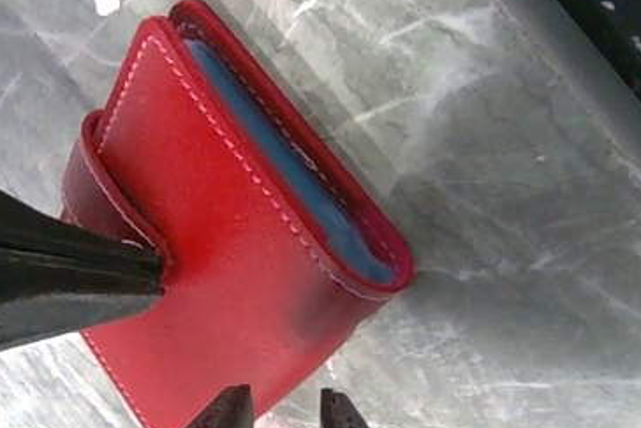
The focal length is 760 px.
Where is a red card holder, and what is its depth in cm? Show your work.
Pixel: (180, 189)
Edges: (90, 114), (309, 372)
Size in the image = √((309 − 90)² + (372 − 114)²) = 338 px
Actual size ≈ 8.0 cm
Depth = focal length × actual size / size in the image = 760 × 8.0 / 338 = 18.0 cm
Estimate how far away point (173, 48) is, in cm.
14.8
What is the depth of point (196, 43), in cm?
15.4
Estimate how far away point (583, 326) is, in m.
0.14
